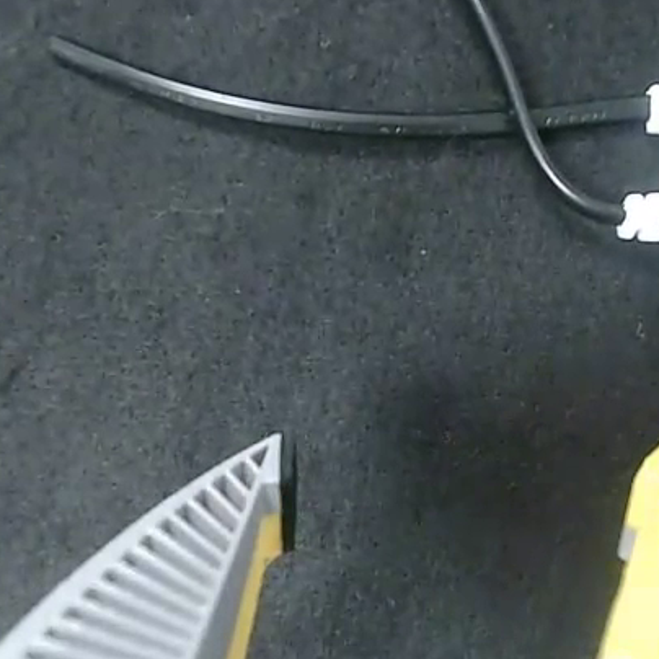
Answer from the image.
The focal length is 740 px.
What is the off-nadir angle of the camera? 4°.
